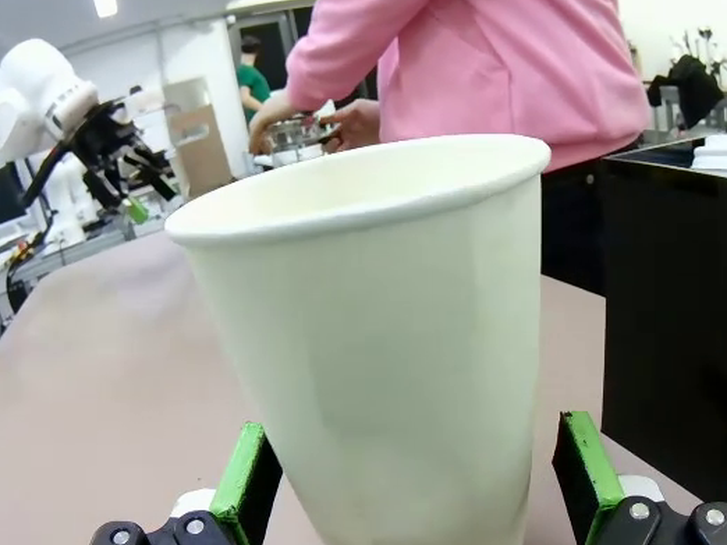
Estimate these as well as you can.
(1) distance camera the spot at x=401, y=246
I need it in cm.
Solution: About 7.1 cm
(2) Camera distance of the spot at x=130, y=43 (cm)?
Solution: About 530.1 cm
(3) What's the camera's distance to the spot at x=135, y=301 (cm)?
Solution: About 62.0 cm
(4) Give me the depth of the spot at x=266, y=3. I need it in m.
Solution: About 5.557 m
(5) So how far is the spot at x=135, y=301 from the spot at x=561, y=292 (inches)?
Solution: About 20.2 in
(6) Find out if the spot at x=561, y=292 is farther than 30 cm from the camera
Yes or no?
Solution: Yes
